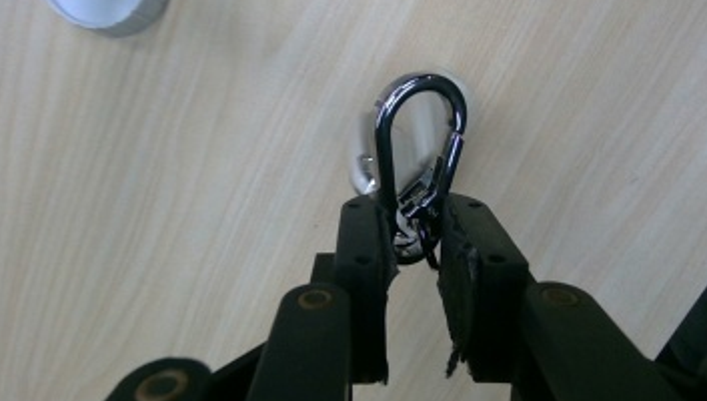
Question: the depth at the point at (493, 37)? Answer in a sentence.
Answer: Its depth is about 200 mm.

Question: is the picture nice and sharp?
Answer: not really, it's a bit soft

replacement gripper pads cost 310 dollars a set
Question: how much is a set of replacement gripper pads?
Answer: 310 dollars

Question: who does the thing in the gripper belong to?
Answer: i can't tell who owns it from a photo.

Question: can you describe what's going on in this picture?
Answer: a black gripper is holding a shiny metal carabiner between its two jaws, above a pale surface with a wood grain pattern. there's a pale shape behind the carabiner, and part of a round, light grey object shows at the top left.

Question: The point at (437, 57) — depth? Tell me briefly.
Answer: About 205 mm.

